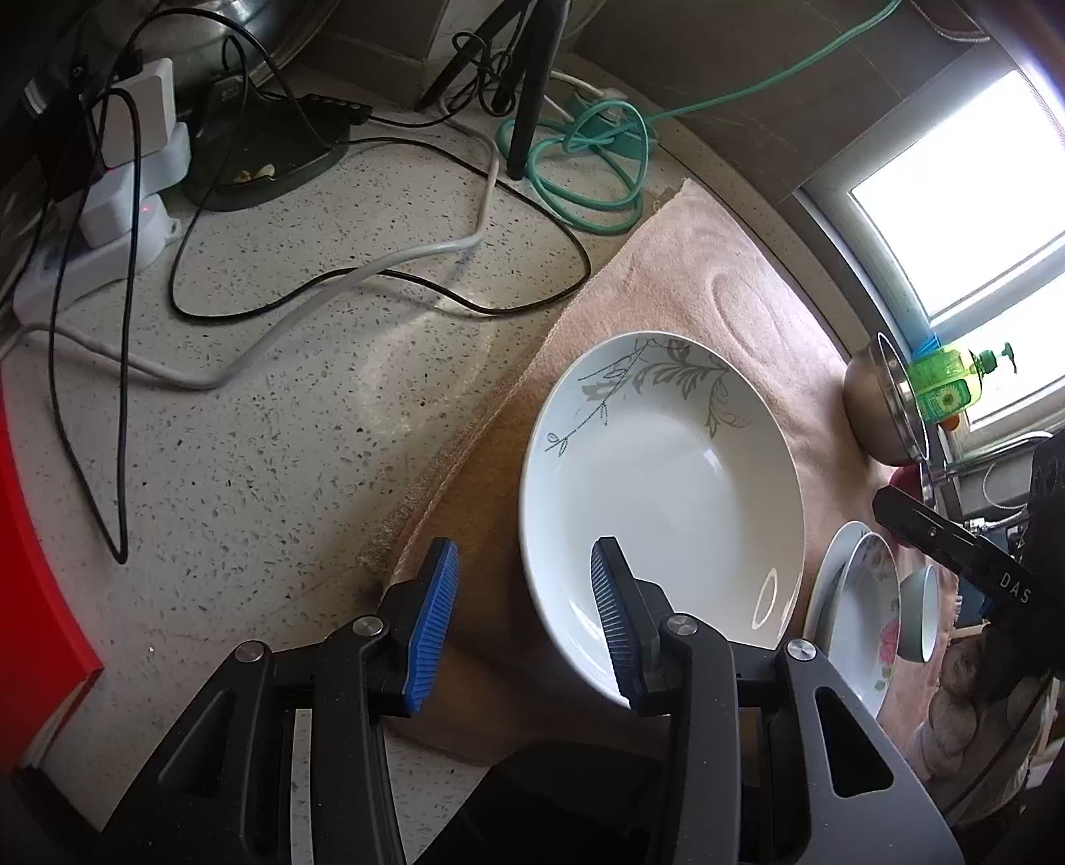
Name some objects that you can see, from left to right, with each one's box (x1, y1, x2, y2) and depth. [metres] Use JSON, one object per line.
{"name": "brown cloth", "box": [391, 181, 957, 763], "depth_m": 0.155}
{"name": "white floral plate", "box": [520, 332, 804, 705], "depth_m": 0.201}
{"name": "white floral plate", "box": [802, 521, 872, 643], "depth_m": 0.218}

